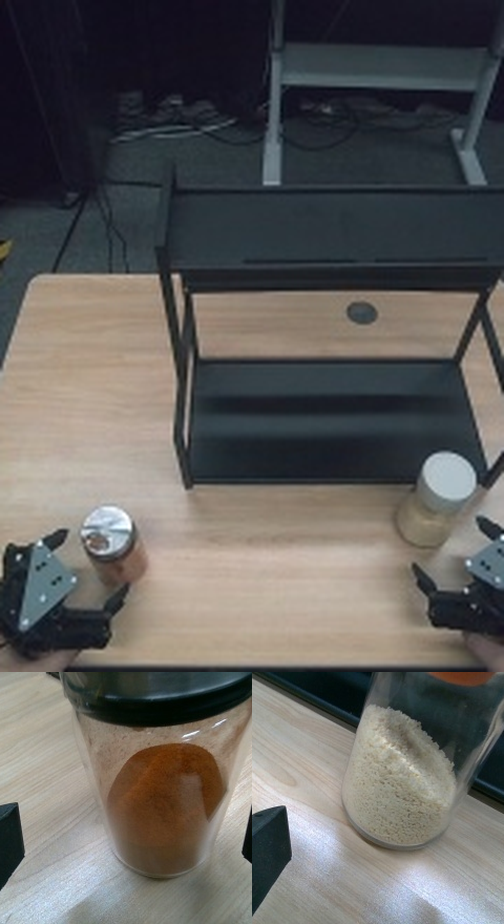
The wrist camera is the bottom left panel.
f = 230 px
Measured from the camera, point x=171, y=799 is 102 millimeters away.
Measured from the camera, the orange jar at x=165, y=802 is 103 millimeters away.
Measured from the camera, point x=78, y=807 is 207 millimeters away.
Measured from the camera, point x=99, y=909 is 149 millimeters away.
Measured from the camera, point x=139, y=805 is 106 millimeters away.
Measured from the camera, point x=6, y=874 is 79 millimeters away.
